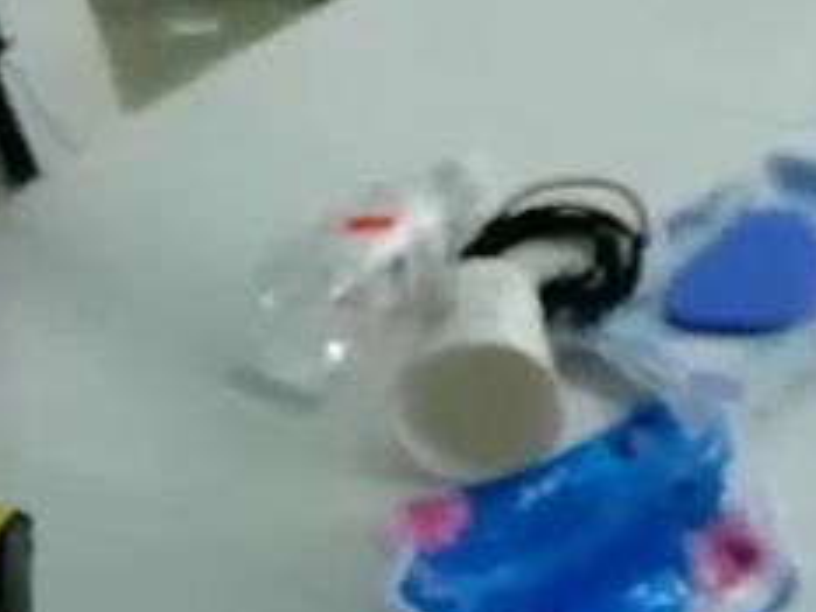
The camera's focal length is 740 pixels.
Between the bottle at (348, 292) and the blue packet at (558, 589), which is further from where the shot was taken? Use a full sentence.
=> Comparing how far the blue packet at (558, 589) and the bottle at (348, 292) are from the camera, the farther is the bottle.
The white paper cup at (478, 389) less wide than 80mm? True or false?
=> True.
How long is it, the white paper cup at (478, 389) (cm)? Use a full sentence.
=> The span of the white paper cup at (478, 389) along its longest direction is 9.6cm.
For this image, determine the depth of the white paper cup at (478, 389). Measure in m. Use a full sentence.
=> The white paper cup at (478, 389) appears at a camera distance of 0.279m.
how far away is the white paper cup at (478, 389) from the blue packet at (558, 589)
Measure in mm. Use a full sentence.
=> The segment joining the blue packet at (558, 589) and the white paper cup at (478, 389) has a length of 84mm.
